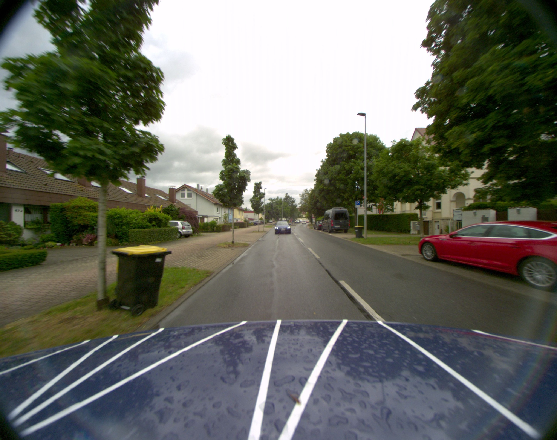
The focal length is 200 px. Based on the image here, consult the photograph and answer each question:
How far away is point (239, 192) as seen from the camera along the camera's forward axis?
11.6 meters

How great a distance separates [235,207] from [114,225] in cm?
688

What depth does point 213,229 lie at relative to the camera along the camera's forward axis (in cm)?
2445

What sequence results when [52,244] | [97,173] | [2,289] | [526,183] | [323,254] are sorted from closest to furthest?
[97,173] → [2,289] → [526,183] → [323,254] → [52,244]

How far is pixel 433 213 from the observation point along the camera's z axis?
26.6 m

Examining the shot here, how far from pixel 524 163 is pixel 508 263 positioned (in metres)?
2.41

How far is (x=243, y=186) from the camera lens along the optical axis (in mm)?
11419

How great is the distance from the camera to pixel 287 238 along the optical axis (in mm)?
17408

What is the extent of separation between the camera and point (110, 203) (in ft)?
49.1

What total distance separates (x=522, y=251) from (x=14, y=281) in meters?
12.0

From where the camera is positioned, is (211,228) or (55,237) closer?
(55,237)

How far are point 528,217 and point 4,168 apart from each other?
28.4 meters

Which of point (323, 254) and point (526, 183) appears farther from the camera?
point (323, 254)

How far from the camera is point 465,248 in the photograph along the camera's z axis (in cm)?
539

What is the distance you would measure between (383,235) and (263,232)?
519 inches

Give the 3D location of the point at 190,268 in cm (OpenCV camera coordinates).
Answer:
(-305, 158, 672)

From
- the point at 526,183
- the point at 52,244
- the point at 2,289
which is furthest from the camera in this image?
the point at 52,244

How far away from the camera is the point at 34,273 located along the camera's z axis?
5.70 m

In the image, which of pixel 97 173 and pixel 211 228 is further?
pixel 211 228

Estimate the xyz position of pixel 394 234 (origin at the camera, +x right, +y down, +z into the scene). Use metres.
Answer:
(11.89, 1.25, 20.32)

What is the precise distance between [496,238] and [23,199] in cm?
1917

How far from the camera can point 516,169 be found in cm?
469

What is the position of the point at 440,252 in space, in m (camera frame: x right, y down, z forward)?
(5.10, 0.96, 6.19)
